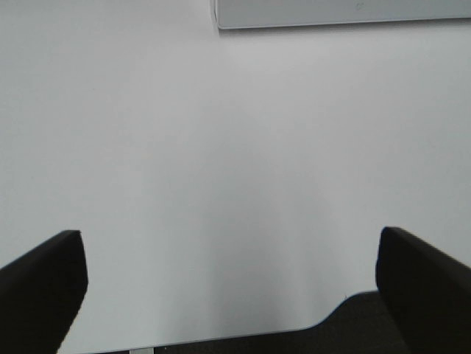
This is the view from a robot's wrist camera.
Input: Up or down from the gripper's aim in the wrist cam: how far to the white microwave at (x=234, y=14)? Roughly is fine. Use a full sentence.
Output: In gripper coordinates, the vertical delta from the gripper's pointing axis to the white microwave is 8 centimetres up.
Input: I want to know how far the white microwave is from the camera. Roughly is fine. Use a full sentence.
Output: The distance from the camera to the white microwave is 41 centimetres.
